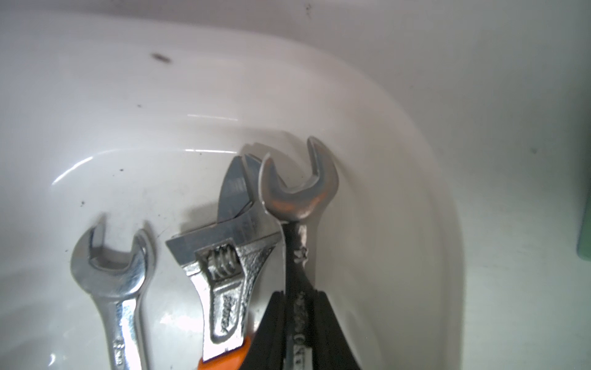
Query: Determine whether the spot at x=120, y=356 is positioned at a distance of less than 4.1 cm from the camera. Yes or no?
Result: no
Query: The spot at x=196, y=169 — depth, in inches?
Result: The spot at x=196, y=169 sits about 3.9 in away.
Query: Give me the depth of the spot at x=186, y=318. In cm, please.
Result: Looks like 10.4 cm.
